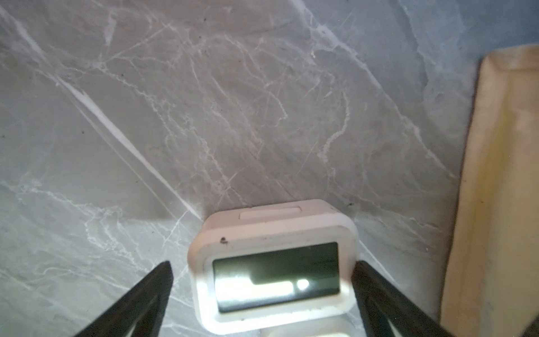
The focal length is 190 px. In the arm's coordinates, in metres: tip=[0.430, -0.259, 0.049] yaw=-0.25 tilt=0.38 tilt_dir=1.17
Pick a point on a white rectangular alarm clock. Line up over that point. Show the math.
White rectangular alarm clock: pixel (274, 277)
Where the gripper would land: (264, 269)
Error right in the image ~ 0.005 m
Error up in the image ~ -0.004 m
Image right, in the arm's axes = (cos(yaw), sin(yaw)) = (cos(-0.25), sin(-0.25)) = (0.969, -0.247)
Image up, in the arm's axes = (-sin(yaw), cos(yaw)) = (0.247, 0.969)
Move = error right * image right + error up * image up = 0.005 * (0.969, -0.247) + (-0.004) * (0.247, 0.969) = (0.004, -0.005) m
Goal = tip + move = (0.430, -0.259) + (0.004, -0.005) = (0.434, -0.264) m
Distance to move = sqrt(0.004**2 + (-0.005)**2) = 0.006 m
Lined up before moving (within 0.02 m)? 0.006 < 0.02, so yes
